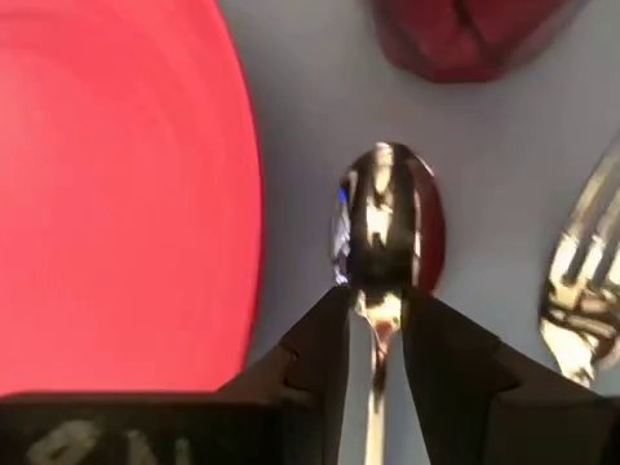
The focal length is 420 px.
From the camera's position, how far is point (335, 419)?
74 mm

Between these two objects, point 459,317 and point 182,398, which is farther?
point 459,317

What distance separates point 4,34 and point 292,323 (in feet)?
0.51

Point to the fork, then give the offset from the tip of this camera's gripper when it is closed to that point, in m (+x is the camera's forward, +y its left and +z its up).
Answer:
(611, 246), offset (0.008, -0.070, 0.015)

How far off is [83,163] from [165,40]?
53mm

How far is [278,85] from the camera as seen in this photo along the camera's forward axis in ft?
0.49

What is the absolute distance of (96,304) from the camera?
0.499 feet

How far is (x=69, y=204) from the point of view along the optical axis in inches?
6.20

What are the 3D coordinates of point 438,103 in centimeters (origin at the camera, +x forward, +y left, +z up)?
(13.3, -4.2, 4.2)

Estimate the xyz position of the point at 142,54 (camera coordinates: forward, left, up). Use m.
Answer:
(0.150, 0.058, 0.062)

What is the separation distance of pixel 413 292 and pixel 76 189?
12.7 centimetres

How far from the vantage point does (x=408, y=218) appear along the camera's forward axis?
11.6 centimetres

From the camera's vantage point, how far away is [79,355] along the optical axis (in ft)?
0.50

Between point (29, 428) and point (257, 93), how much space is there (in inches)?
5.22

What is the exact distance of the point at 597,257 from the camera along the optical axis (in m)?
0.12

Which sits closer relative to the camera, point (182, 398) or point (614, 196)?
point (182, 398)

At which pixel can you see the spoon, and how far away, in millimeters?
(382, 212), 117 millimeters

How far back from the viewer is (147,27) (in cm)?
14.7

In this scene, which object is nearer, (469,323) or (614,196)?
(469,323)
